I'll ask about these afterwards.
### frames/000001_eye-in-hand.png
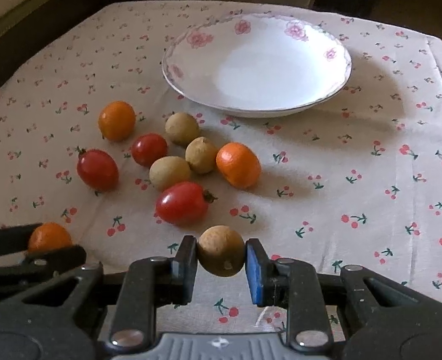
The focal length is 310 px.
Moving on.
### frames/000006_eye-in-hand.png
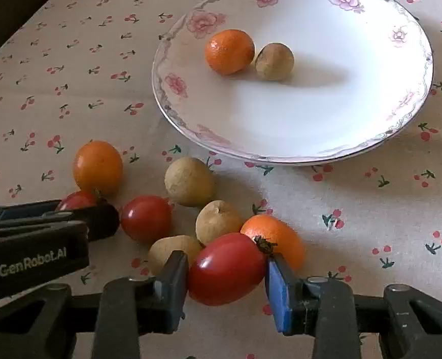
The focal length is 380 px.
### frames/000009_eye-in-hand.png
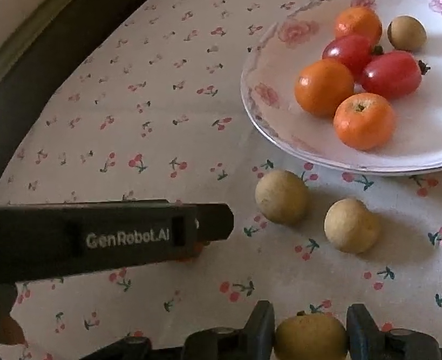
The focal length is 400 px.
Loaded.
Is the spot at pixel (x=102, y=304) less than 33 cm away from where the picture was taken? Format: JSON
{"answer": true}
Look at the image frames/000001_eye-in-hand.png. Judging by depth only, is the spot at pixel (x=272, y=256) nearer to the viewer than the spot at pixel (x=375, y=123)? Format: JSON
{"answer": true}
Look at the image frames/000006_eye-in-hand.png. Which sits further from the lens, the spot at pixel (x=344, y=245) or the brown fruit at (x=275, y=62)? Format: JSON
{"answer": "brown fruit at (x=275, y=62)"}
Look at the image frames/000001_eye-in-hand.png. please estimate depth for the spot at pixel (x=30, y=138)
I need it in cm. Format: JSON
{"answer_cm": 28.8}
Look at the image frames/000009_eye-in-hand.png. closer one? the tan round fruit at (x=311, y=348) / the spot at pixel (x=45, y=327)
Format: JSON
{"answer": "tan round fruit at (x=311, y=348)"}
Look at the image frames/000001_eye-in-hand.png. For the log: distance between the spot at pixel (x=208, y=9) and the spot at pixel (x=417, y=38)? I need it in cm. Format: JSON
{"answer_cm": 31.5}
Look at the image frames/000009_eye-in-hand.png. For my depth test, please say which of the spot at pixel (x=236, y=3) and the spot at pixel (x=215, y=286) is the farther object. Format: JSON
{"answer": "spot at pixel (x=236, y=3)"}
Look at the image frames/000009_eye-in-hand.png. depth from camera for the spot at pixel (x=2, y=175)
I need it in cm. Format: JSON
{"answer_cm": 37.1}
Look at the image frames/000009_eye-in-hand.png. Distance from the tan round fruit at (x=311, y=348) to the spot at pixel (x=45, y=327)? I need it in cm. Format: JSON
{"answer_cm": 20.9}
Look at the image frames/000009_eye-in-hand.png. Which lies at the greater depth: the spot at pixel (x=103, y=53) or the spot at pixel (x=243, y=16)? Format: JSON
{"answer": "spot at pixel (x=103, y=53)"}
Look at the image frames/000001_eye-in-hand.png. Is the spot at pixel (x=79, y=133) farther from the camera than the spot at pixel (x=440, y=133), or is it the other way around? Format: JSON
{"answer": "spot at pixel (x=79, y=133)"}
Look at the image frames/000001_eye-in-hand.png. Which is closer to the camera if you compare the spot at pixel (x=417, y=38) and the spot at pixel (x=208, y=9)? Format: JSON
{"answer": "spot at pixel (x=417, y=38)"}
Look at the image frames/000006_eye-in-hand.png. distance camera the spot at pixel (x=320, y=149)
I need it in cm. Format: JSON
{"answer_cm": 21.2}
